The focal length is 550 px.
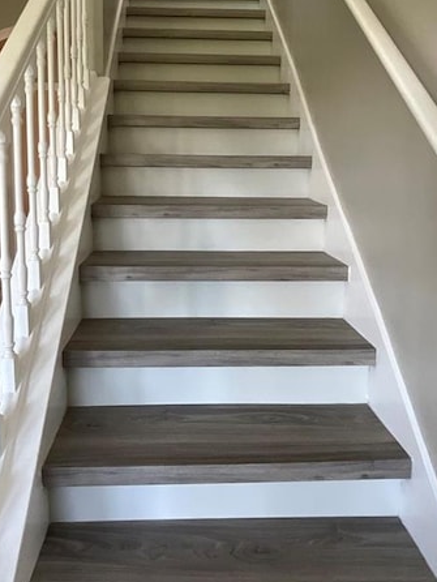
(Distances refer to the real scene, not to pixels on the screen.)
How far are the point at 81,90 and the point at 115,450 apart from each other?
1.28 m

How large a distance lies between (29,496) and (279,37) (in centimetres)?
245

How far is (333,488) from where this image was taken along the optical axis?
141 centimetres

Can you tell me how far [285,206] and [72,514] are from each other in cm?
120

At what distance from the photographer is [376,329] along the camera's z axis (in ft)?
5.15

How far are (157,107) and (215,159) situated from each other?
0.58 meters

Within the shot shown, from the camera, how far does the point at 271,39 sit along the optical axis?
2.88 meters

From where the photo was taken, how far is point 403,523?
1.42 m

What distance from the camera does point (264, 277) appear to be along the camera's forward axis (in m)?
1.76

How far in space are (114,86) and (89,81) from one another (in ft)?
1.20

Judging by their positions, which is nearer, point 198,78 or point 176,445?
point 176,445

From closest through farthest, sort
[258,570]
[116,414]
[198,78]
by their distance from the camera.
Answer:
[258,570], [116,414], [198,78]

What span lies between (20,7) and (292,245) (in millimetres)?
3418

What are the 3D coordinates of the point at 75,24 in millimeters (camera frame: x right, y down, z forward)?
(-523, -971, 1855)

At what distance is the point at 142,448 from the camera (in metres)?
1.38

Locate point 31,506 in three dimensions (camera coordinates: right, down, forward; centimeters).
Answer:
(-39, 44, 121)

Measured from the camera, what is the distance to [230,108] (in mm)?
2511

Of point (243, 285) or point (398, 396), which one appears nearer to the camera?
point (398, 396)

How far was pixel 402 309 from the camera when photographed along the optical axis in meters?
1.42

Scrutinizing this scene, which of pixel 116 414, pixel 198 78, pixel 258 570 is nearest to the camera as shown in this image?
pixel 258 570

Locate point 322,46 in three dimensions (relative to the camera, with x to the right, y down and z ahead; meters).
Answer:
(0.40, -0.94, 2.01)

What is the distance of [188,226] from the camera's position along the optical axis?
6.34 ft

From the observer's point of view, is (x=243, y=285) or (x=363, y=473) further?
(x=243, y=285)
